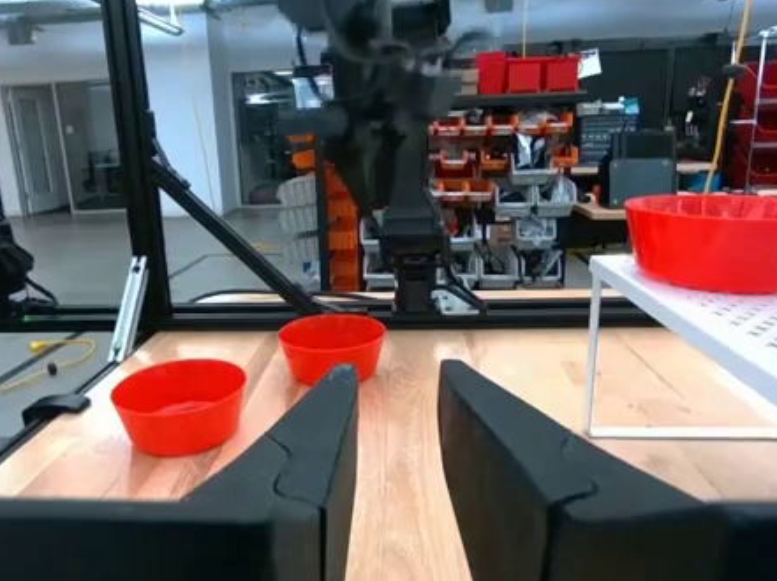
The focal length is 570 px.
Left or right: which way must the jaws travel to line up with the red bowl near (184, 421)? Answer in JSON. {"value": "left"}
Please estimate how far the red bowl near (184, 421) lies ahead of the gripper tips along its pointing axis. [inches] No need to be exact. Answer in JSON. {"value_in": 12}
